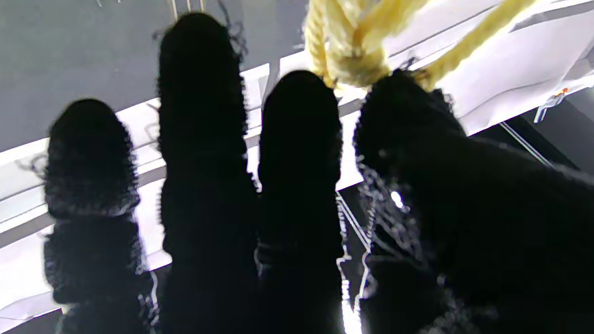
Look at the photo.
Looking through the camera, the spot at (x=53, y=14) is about 223 millimetres away.
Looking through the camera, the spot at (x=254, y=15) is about 295 millimetres away.
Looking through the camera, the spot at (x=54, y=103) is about 270 millimetres away.
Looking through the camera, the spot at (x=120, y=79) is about 283 millimetres away.
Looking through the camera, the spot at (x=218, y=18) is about 284 millimetres away.
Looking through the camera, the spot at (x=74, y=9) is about 227 millimetres away.
